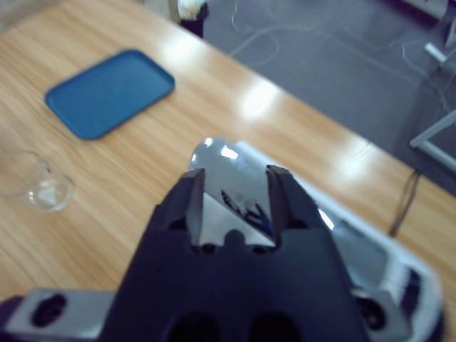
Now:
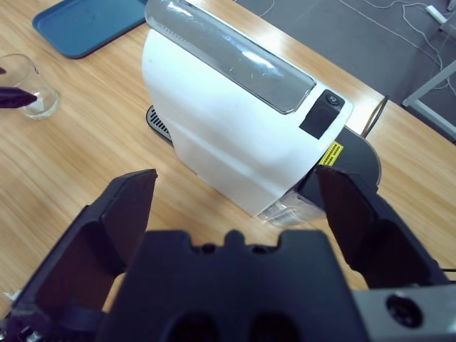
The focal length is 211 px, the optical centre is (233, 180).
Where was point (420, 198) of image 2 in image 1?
out of view
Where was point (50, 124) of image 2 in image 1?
[62, 219]
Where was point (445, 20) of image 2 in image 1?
[445, 58]
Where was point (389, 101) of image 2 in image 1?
[420, 176]
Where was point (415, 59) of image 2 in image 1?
[418, 98]
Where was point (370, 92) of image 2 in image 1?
[399, 167]
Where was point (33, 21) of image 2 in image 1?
[45, 95]
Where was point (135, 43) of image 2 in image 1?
[155, 121]
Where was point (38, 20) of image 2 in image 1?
[50, 94]
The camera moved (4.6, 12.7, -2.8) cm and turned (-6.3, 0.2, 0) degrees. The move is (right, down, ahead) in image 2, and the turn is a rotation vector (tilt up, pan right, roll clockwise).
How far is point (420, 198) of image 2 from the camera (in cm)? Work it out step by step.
Same point in image 1: out of view, so can't triangulate
Depth by eye ~ 42.0 cm
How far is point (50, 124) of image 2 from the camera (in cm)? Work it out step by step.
Same point in image 1: (62, 219)
Lens distortion: small
Without the rotation = (62, 219) rotated by (6.3, -0.2, 0) degrees = (63, 195)
Parallax in y = 195 - 124 = 71 px
Pixels from centre = 195 - 180 = 15 px
Depth = (focal length * move down - pixels from centre * move ahead) / parallax = (211 * 12.7 - 15 * (-2.8)) / 71 = (2679.7 - (-42)) / 71 = 2721.7 / 71 = 38.3 cm
